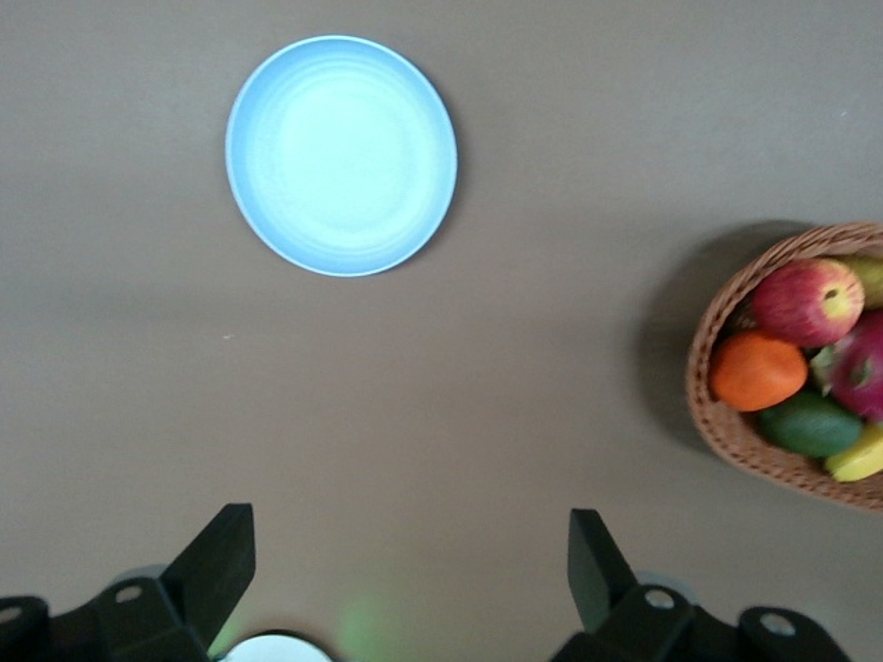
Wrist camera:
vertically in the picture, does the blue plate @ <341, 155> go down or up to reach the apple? down
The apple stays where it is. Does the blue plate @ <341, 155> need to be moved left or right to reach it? right
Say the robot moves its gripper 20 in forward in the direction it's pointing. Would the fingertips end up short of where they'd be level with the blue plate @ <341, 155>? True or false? false
